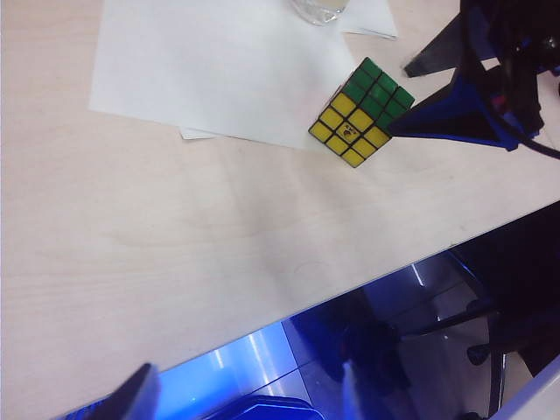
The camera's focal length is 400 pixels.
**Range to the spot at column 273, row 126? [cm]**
Somewhere near 34.9 cm.

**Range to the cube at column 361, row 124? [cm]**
Somewhere near 32.9 cm.

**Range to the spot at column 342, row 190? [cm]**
Somewhere near 35.7 cm.

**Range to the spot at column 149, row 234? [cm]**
Somewhere near 27.1 cm.

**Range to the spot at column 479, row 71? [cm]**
Somewhere near 21.5 cm.

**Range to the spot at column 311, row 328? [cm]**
Somewhere near 110.2 cm.

